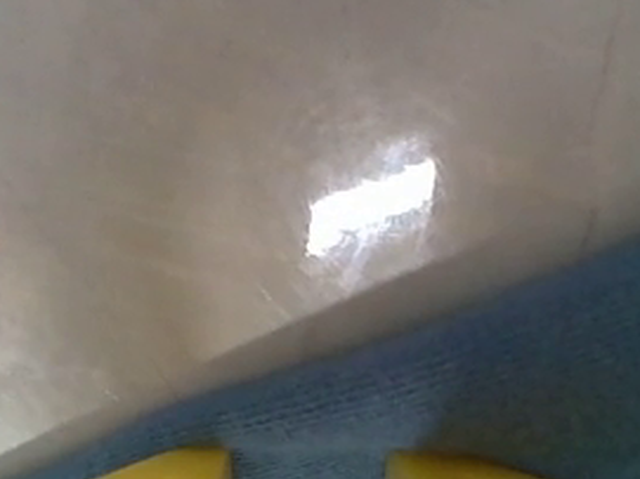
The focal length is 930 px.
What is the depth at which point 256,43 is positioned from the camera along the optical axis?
0.208 feet

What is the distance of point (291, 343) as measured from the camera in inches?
3.27

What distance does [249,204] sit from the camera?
0.07 m

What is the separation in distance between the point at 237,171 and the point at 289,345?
1.9cm

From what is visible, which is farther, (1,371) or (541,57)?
(1,371)

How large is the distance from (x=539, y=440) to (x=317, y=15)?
1.69 inches

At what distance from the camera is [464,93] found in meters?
0.07

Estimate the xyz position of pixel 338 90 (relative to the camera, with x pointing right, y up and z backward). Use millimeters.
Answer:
(1, 11, -66)

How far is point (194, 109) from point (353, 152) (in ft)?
0.04

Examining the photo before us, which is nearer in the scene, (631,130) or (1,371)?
(631,130)

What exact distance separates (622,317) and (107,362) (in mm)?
45

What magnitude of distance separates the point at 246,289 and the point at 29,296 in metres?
0.02

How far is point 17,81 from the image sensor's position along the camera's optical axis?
67 millimetres

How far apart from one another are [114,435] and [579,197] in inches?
2.01

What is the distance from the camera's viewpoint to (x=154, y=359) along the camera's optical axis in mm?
86

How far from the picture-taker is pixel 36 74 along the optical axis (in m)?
0.07

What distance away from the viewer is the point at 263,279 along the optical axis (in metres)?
0.08

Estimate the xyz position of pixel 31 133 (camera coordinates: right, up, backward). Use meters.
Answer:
(-0.022, 0.008, -0.070)

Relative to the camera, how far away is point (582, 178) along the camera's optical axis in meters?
0.07

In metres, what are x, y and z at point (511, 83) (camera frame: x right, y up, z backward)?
(0.013, 0.011, -0.064)

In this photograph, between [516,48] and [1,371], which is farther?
[1,371]
